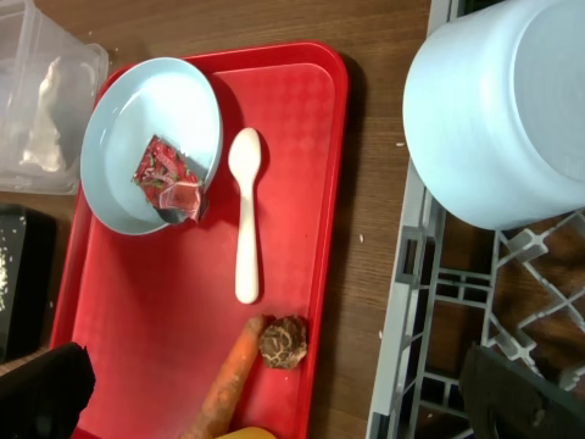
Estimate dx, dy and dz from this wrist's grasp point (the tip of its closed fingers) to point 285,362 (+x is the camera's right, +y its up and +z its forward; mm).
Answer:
(-1, -74, 205)

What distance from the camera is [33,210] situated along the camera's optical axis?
0.457 meters

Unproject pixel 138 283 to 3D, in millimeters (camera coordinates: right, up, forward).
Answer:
(-157, -65, 395)

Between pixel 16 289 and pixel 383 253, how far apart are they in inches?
15.32

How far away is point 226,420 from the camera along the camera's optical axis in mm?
316

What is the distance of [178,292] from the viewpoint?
374mm

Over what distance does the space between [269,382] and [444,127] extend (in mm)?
242

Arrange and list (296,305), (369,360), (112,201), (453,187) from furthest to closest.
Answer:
1. (112,201)
2. (296,305)
3. (369,360)
4. (453,187)

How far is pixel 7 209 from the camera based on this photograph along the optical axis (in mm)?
496

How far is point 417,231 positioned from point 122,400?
337 mm

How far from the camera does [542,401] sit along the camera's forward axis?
0.070 m

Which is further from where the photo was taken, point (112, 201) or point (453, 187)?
point (112, 201)

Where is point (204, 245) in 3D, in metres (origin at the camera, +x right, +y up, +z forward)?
(-0.084, -0.025, 0.370)

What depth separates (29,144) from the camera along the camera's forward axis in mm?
391

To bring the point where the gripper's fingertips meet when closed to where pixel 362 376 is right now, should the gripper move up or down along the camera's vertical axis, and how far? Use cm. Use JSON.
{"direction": "down", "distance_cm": 8.3}

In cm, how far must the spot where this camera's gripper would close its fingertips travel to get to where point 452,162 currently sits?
13.3

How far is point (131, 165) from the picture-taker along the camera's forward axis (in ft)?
1.386

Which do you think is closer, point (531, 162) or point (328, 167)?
point (531, 162)

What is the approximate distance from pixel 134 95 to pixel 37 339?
0.986 ft

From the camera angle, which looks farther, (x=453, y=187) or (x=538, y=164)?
(x=453, y=187)

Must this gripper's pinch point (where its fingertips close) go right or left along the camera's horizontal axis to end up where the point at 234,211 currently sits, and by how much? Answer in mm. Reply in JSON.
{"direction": "left", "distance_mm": 49}

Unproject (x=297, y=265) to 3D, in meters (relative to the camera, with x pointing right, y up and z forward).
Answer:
(0.004, -0.038, 0.330)

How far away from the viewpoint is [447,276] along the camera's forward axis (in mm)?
276

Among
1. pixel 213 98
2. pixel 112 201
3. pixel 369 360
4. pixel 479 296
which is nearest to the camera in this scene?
pixel 479 296

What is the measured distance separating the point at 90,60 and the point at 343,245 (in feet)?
1.230

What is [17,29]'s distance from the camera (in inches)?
17.00

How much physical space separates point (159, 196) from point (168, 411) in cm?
19.8
